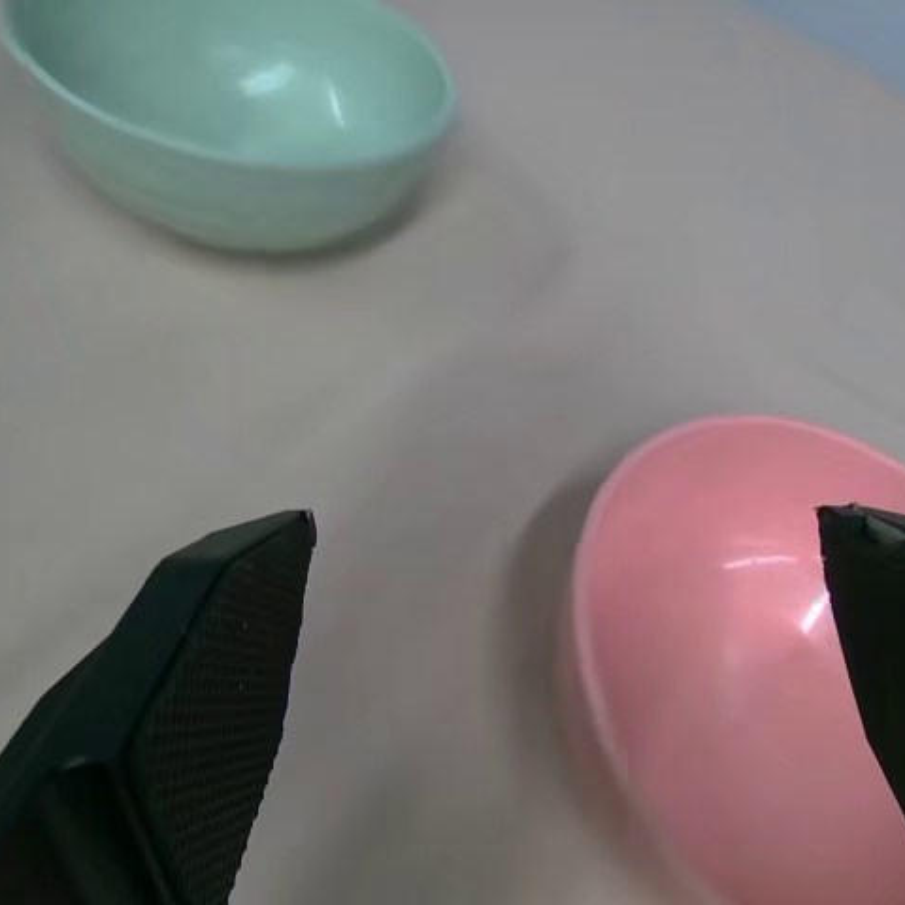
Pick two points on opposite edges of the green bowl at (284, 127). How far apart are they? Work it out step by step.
True span ≈ 12.6 cm
Edges: (55, 127), (447, 127)
Span in the image = 447 - 55 = 392 px
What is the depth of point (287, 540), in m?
0.09
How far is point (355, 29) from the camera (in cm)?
30.7
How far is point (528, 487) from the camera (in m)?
0.24
